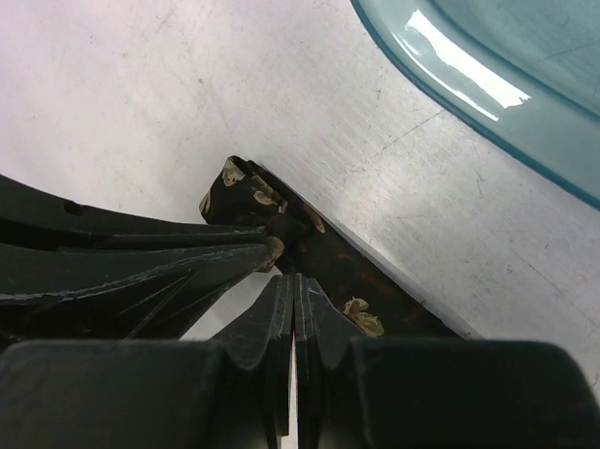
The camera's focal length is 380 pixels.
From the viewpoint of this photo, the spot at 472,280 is 0.17 meters away.
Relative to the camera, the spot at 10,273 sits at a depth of 0.11 meters.
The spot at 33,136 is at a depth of 0.34 meters.
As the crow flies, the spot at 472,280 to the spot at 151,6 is 0.25 meters.
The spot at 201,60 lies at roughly 0.23 meters from the camera.
